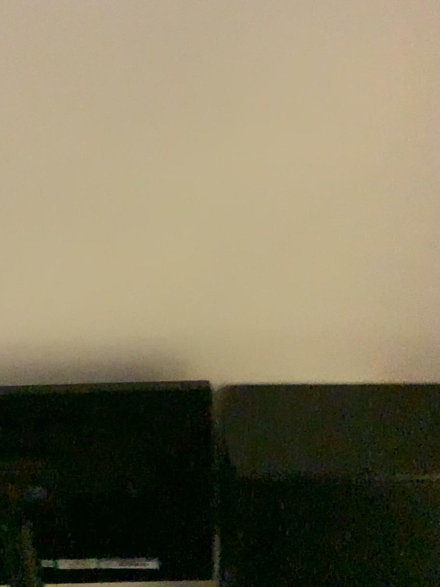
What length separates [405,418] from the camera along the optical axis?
1.17m

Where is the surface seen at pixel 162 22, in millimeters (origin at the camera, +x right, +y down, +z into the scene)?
(-71, -335, 943)

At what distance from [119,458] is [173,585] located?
0.33m

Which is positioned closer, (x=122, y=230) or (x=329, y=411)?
(x=122, y=230)

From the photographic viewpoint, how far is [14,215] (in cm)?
105

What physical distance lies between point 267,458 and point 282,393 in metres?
0.10

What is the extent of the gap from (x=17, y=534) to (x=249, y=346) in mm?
442

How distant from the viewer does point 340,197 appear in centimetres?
105

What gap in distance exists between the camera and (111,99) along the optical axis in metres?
0.98

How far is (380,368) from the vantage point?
1.17m

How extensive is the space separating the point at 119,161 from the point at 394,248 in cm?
40

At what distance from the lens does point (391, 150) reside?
1027 mm

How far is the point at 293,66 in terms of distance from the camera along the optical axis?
97 centimetres

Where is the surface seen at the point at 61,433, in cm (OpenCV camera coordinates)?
(-22, 20, 109)

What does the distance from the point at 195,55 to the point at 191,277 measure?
1.01 ft

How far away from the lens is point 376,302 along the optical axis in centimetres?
113

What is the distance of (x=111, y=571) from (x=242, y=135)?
70 centimetres

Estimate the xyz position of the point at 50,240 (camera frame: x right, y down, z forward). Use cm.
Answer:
(-24, -7, 107)

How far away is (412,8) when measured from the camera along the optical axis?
3.11 ft
